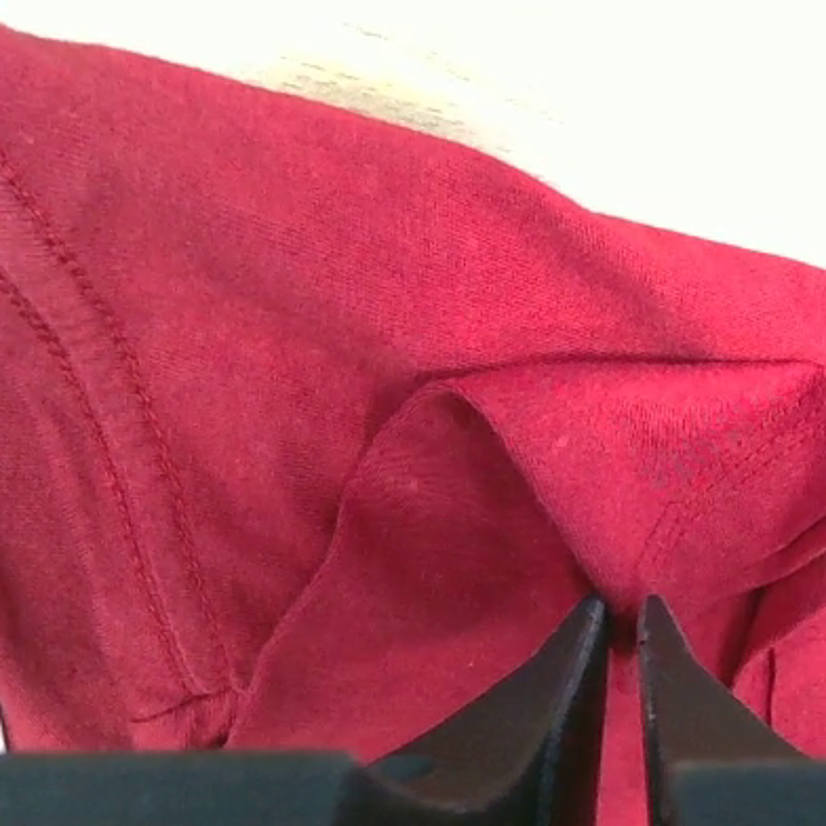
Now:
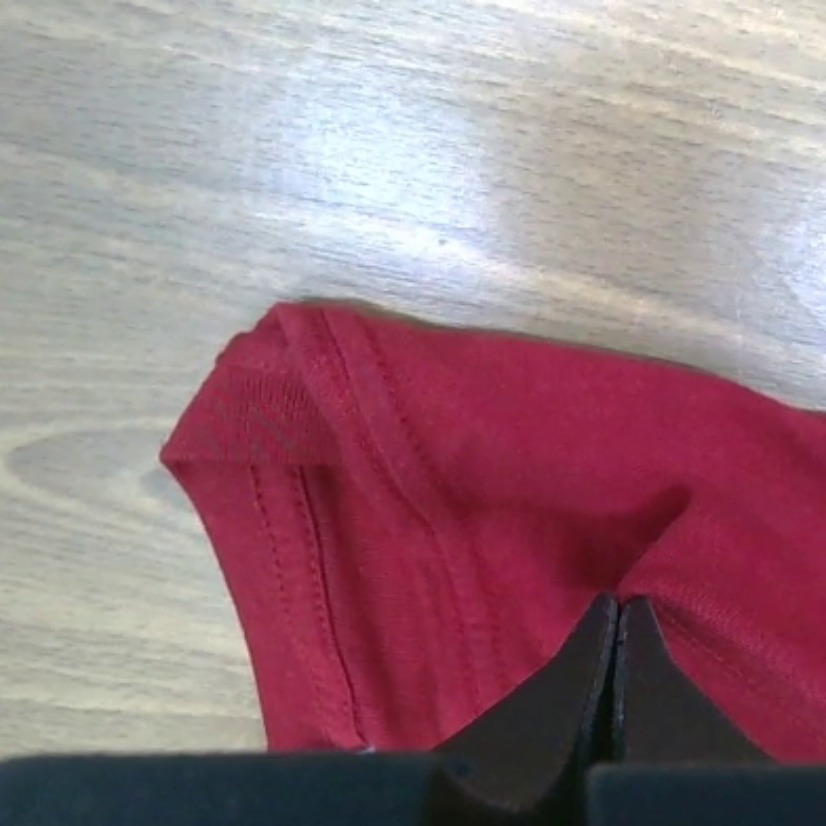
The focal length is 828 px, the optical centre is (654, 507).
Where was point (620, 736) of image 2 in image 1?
on the gripper
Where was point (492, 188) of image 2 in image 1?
out of view
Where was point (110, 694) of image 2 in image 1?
out of view
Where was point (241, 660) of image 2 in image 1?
out of view
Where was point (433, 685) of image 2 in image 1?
[83, 585]
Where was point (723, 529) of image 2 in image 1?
[480, 346]
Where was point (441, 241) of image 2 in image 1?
out of view
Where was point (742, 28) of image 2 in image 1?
out of view
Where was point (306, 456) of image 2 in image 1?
out of view
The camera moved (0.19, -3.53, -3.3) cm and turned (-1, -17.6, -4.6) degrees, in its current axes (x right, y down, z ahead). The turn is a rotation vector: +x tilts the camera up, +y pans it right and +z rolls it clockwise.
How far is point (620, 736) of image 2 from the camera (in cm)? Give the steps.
Same point in image 1: it moves with the camera, so can't triangulate
Depth ~ 8.3 cm
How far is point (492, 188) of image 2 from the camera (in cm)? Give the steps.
Same point in image 1: out of view, so can't triangulate
Depth ~ 15.6 cm
